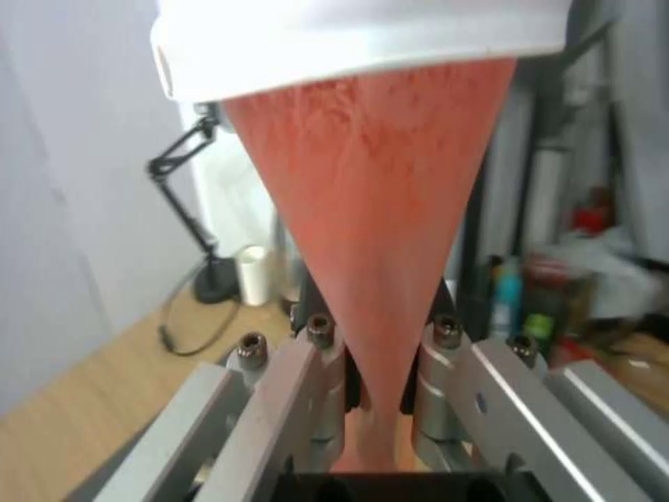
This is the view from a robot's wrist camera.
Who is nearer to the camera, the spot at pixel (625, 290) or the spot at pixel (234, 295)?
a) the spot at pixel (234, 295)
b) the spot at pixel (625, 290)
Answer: a) the spot at pixel (234, 295)
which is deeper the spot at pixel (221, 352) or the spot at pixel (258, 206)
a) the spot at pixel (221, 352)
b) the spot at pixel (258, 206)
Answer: b) the spot at pixel (258, 206)
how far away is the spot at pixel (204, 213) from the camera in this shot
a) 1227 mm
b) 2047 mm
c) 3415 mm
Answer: a) 1227 mm
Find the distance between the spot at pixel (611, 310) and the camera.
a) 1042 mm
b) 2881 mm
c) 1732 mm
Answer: a) 1042 mm
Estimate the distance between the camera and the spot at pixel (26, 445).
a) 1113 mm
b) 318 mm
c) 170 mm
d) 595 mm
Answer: d) 595 mm
